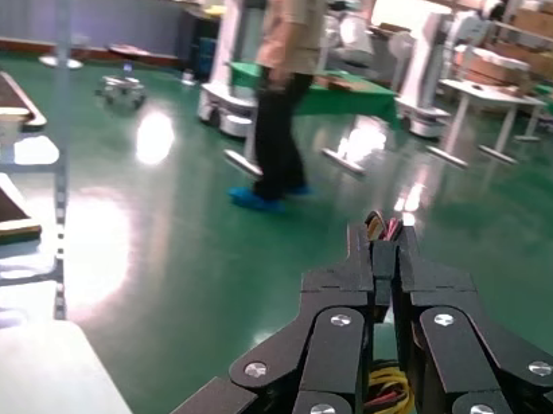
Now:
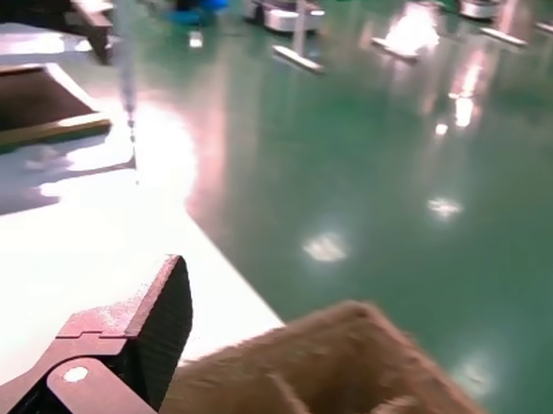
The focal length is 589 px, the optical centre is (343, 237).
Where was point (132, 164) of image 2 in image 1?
[57, 275]
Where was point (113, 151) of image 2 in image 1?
[40, 261]
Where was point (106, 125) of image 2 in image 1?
[37, 232]
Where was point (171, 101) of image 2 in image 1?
[113, 199]
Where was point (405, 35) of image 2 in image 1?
[355, 148]
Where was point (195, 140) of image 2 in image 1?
[132, 243]
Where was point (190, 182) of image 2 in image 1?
[122, 287]
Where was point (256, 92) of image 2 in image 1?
[202, 194]
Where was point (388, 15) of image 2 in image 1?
[340, 126]
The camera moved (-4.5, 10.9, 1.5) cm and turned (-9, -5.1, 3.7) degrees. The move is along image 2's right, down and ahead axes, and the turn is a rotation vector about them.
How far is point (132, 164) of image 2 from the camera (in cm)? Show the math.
Same point in image 1: (57, 275)
Lens distortion: small
Corrected for the turn = (57, 275) rotated by (9, 5.1, -3.7) degrees = (119, 199)
Parallax in y = 199 − 164 = 35 px
Pixels from centre = 199 − 237 = -38 px
Depth = (focal length × move down − pixels from centre × move ahead) / parallax = (589 × 10.9 − (-38) × 1.5) / 35 = (6420.1 − (-57)) / 35 = 6477.1 / 35 = 185.1 cm
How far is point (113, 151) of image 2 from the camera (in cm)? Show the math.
Same point in image 1: (40, 261)
Lens distortion: small
Corrected for the turn = (40, 261) rotated by (9, 5.1, -3.7) degrees = (102, 186)
Parallax in y = 186 − 151 = 35 px
Pixels from centre = 186 − 237 = -51 px
Depth = (focal length × move down − pixels from centre × move ahead) / parallax = (589 × 10.9 − (-51) × 1.5) / 35 = (6420.1 − (-76.5)) / 35 = 6496.6 / 35 = 185.6 cm
